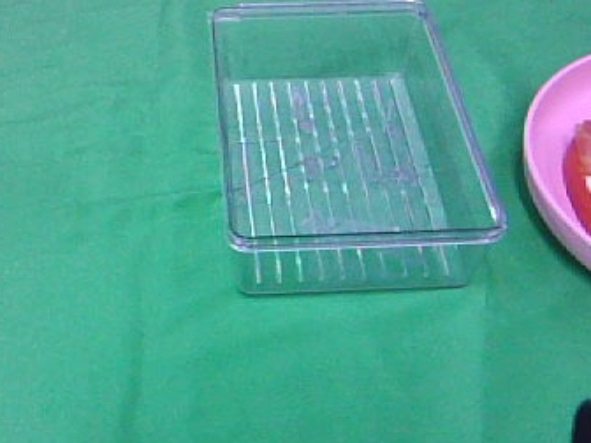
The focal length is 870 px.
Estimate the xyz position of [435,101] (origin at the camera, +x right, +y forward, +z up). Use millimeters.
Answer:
(80, 514, 70)

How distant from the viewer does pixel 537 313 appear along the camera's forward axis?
449 mm

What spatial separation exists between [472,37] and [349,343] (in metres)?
0.270

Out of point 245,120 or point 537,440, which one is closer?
point 537,440

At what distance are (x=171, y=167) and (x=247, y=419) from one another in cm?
16.8

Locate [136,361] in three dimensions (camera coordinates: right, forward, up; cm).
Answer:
(-7.6, 41.0, -6.7)

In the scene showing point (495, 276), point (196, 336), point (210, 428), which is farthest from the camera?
point (495, 276)

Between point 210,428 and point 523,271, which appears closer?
point 210,428

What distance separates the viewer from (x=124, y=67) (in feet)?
1.829

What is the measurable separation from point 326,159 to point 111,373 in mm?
186

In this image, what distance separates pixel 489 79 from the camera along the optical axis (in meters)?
0.573

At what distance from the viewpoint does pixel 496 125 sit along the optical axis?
0.543 meters

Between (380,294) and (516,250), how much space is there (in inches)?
3.22

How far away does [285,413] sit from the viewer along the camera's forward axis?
0.399 m

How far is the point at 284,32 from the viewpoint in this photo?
53.6cm

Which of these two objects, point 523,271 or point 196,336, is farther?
point 523,271

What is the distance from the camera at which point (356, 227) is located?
47.8cm

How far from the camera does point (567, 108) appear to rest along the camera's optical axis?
53.5 centimetres

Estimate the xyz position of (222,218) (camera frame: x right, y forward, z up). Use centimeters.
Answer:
(-4.0, 47.6, 0.1)

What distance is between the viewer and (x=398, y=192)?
49.9 centimetres

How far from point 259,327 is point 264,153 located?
124 millimetres

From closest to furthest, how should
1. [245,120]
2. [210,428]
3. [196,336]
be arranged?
[210,428]
[196,336]
[245,120]

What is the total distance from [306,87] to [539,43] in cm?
16.5
